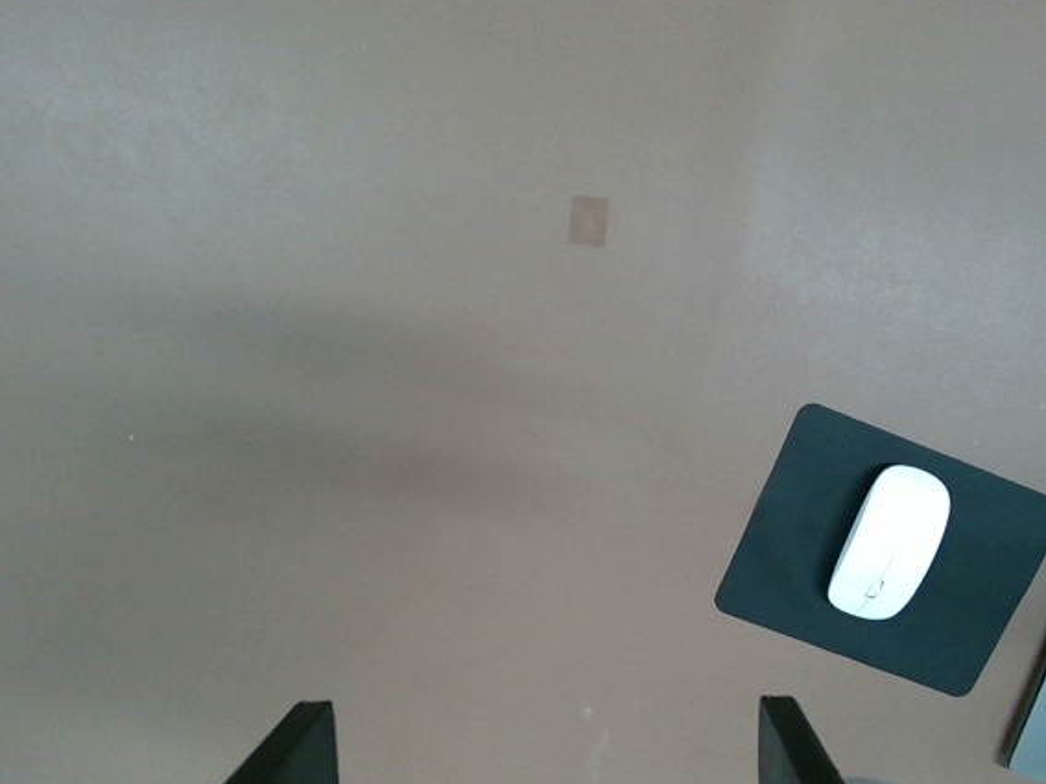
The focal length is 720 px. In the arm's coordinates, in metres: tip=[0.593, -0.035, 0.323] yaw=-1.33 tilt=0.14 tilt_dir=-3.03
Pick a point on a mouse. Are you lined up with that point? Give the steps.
Mouse: at (895, 535)
Going straight down, the gripper lands at: (588, 425)
Error right in the picture ≈ 0.203 m
Error up in the picture ≈ -0.074 m
Picture right, in the arm's axes = (cos(yaw), sin(yaw)) = (cos(-1.33), sin(-1.33)) = (0.238, -0.971)
Picture up, in the arm's axes = (-sin(yaw), cos(yaw)) = (0.971, 0.238)
Move = error right * picture right + error up * picture up = 0.203 * (0.238, -0.971) + (-0.074) * (0.971, 0.238) = (-0.024, -0.215) m
Goal = tip + move = (0.593, -0.035) + (-0.024, -0.215) = (0.569, -0.250) m
Length of the move = sqrt((-0.024)^2 + (-0.215)^2) = 0.216 m
Lined up (within 0.02 m)? 0.216 >= 0.02, so no
